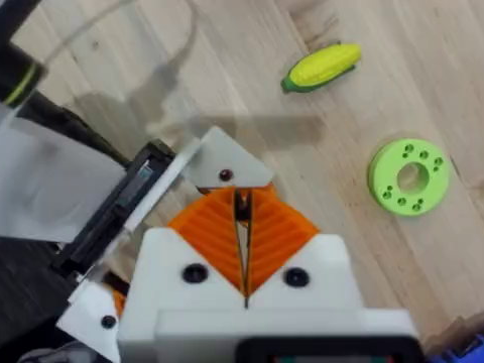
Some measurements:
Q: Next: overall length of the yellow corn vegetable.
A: 0.091 m.
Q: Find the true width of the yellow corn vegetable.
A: 0.035 m.
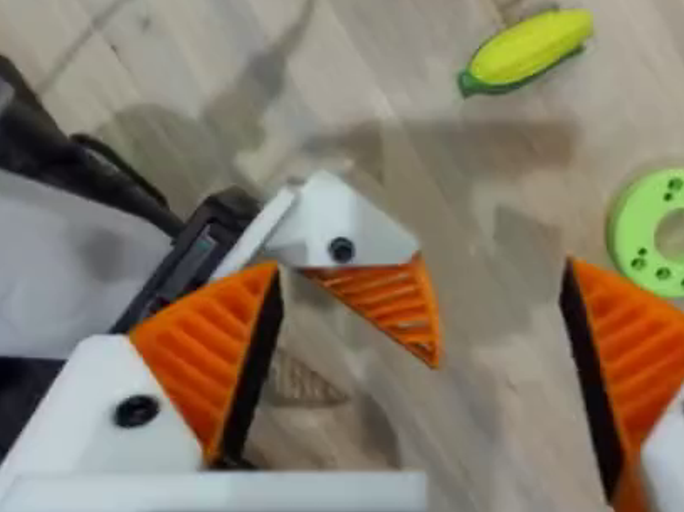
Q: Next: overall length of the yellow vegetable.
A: 0.094 m.
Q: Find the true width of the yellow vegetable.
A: 0.034 m.
